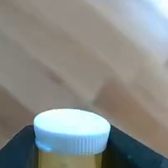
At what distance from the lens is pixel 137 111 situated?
0.936ft

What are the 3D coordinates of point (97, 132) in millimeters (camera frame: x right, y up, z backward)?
(4, -16, -91)

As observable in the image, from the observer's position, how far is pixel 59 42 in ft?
0.886

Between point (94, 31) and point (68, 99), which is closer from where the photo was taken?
point (68, 99)

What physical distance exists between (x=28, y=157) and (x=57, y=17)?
0.220 metres

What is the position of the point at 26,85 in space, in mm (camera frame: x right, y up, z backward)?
(-53, -2, -246)

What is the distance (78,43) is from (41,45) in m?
0.038

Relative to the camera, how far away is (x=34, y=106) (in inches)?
9.59

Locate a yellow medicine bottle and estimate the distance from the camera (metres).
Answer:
[67,166], 0.089 metres

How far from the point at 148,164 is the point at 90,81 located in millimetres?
200

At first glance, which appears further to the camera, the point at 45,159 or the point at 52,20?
the point at 52,20

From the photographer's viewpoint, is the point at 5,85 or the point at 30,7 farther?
the point at 30,7

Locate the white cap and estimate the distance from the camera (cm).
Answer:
(71, 132), 8.6 cm

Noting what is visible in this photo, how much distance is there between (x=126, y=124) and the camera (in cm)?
27.7

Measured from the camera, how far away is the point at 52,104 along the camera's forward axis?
0.825ft

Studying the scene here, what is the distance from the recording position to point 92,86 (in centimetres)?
27.2

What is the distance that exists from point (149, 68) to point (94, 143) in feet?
0.753

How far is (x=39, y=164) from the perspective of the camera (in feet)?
0.295

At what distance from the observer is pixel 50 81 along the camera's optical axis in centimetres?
25.6
